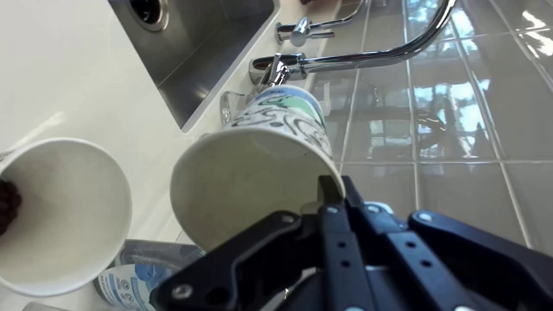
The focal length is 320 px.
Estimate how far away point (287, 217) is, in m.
0.120
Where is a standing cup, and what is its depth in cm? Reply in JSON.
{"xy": [82, 215], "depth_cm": 22.6}
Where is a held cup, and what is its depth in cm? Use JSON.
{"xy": [282, 115], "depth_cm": 16.2}
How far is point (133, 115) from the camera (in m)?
0.364
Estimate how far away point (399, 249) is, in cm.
9.5
